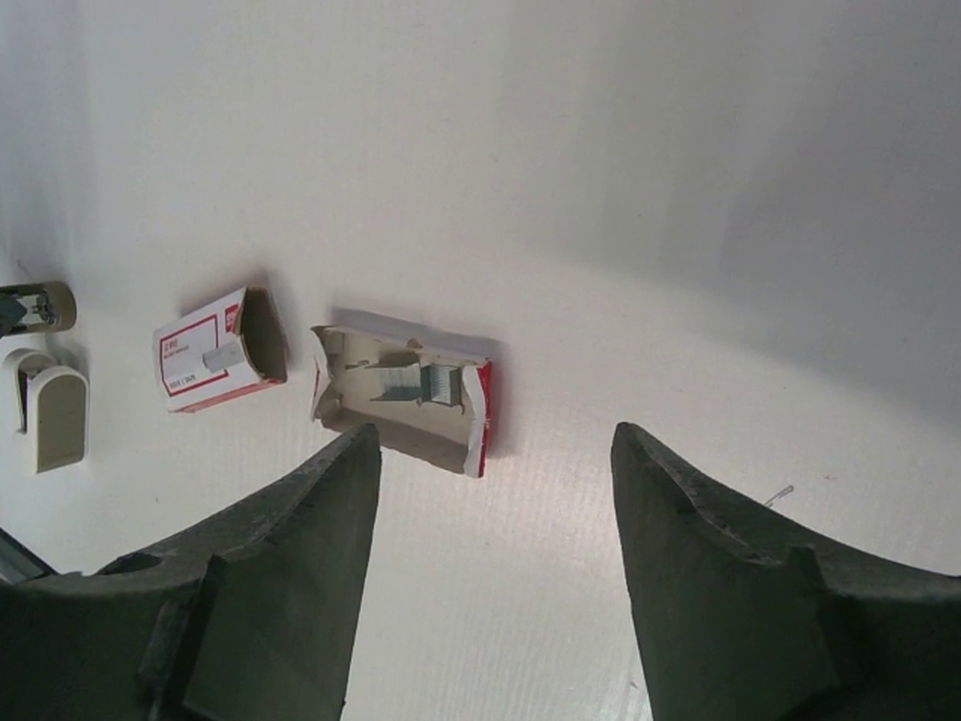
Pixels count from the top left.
[INFO] fingertip plane to the small red-and-white cardboard box at (219, 346): 8.5 cm
[INFO] lateral correction for the small red-and-white cardboard box at (219, 346): left
